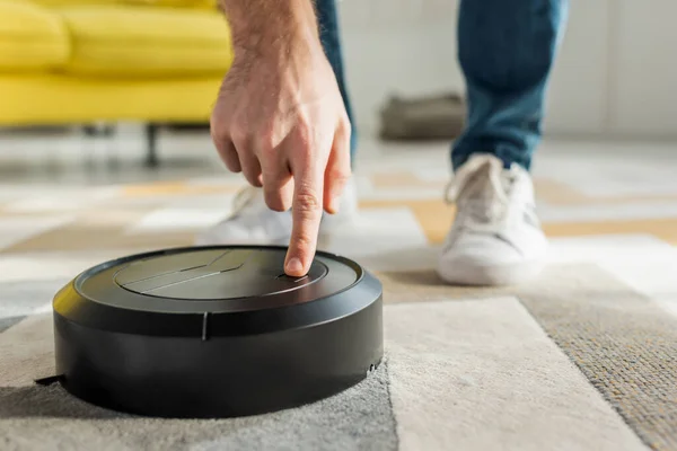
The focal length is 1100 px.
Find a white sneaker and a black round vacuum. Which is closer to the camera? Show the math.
White sneaker: pixel (270, 221), depth ≈ 162.9 cm
Black round vacuum: pixel (216, 332), depth ≈ 99.9 cm
Comparison: 99.9 < 162.9
Closer: black round vacuum
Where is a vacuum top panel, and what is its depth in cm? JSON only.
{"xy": [212, 280], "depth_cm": 110.9}
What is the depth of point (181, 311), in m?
1.013
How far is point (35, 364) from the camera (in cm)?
114.5
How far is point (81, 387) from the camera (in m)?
1.048
